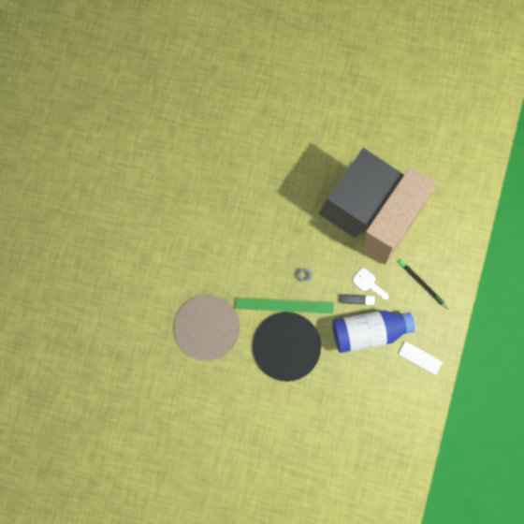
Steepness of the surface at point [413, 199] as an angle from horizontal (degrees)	12°
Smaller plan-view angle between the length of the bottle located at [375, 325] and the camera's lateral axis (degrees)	11°
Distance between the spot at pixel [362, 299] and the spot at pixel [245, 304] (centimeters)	17 cm
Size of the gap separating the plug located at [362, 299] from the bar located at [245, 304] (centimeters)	1 cm
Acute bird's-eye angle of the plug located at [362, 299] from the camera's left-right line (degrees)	3°
